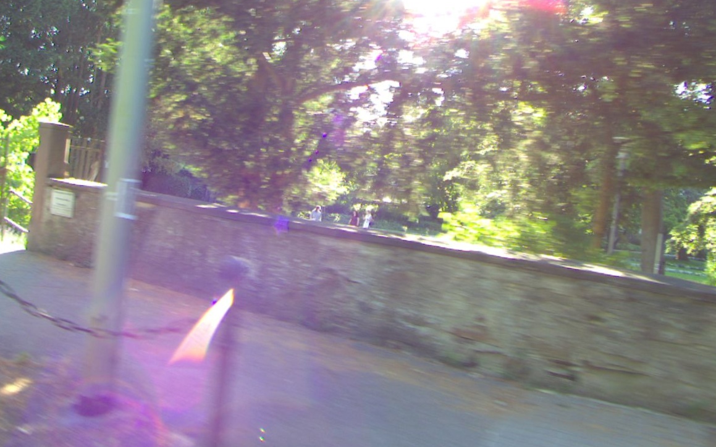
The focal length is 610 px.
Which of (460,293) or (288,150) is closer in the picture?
(460,293)

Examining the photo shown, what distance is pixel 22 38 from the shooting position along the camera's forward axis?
2154 cm

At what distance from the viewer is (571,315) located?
466 centimetres

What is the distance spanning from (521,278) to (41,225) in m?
5.79

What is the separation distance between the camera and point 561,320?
15.4 feet

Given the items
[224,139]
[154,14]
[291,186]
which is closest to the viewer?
[154,14]

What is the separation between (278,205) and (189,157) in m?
1.43

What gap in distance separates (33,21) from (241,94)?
51.1 ft

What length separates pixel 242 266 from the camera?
19.4ft

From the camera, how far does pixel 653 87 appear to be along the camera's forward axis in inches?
212

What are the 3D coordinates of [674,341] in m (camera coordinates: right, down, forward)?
(2.09, 0.75, 4.40)

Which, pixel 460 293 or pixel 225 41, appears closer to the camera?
pixel 460 293

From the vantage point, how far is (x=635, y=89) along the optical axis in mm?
5998

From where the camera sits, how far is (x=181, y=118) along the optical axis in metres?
7.96

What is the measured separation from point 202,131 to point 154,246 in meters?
1.95

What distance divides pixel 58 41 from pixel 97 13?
16.8 meters

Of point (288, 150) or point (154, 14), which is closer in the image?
point (154, 14)

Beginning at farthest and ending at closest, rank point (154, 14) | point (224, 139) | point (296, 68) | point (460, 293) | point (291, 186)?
1. point (291, 186)
2. point (224, 139)
3. point (296, 68)
4. point (460, 293)
5. point (154, 14)

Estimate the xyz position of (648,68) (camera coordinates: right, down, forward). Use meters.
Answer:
(2.68, -1.41, 5.98)

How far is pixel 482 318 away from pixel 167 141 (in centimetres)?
495

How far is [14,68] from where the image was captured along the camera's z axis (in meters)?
20.2

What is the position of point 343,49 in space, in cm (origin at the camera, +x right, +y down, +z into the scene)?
(-17, -181, 651)

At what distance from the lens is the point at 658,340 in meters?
4.45
